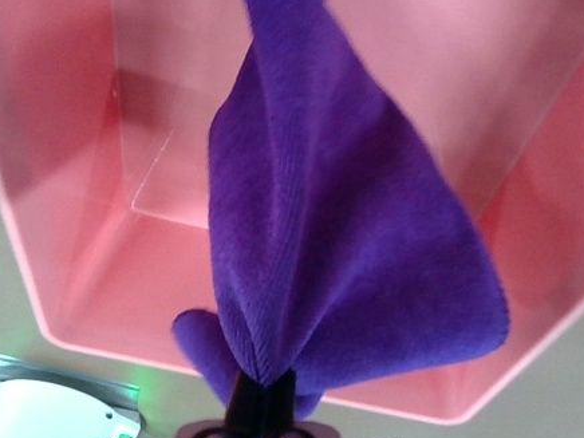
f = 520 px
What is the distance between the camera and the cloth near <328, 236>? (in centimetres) 17 cm.
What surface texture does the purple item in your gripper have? Soft and fuzzy
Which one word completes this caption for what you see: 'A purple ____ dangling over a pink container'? Cloth
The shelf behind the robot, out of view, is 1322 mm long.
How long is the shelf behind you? The shelf behind me is 1322 mm long.
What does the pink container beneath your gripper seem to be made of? It seems to be made of plastic.
